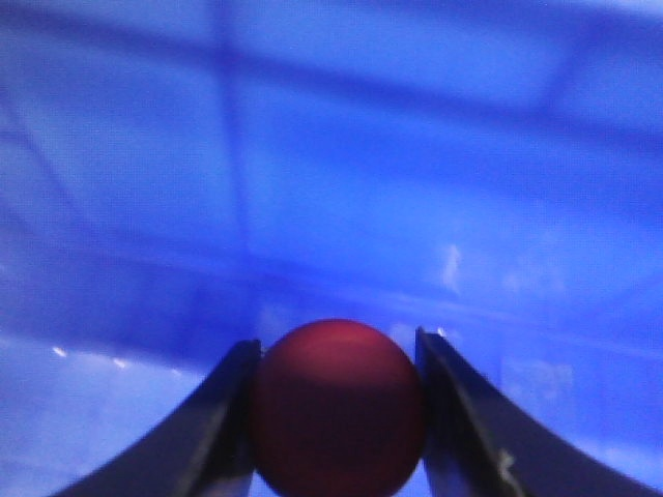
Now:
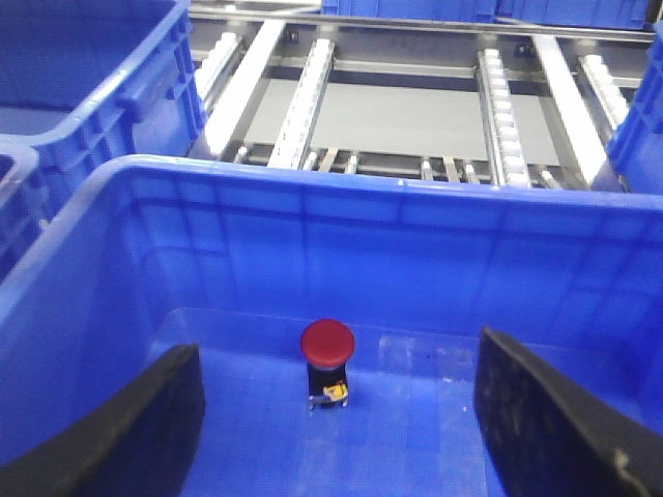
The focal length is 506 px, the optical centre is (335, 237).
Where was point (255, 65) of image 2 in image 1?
out of view
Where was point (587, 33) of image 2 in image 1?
out of view
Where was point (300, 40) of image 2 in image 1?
out of view
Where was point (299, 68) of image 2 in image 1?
out of view
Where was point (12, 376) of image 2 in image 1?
out of view
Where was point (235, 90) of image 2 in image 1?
out of view
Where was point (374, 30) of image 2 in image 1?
out of view
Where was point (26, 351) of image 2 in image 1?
out of view
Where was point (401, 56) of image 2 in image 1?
out of view
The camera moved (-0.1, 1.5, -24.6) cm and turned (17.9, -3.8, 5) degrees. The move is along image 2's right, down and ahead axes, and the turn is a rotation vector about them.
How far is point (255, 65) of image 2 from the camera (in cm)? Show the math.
In image 1: out of view, so can't triangulate
Depth: about 80.7 cm
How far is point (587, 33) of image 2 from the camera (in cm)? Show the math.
In image 1: out of view, so can't triangulate
Depth: about 88.3 cm
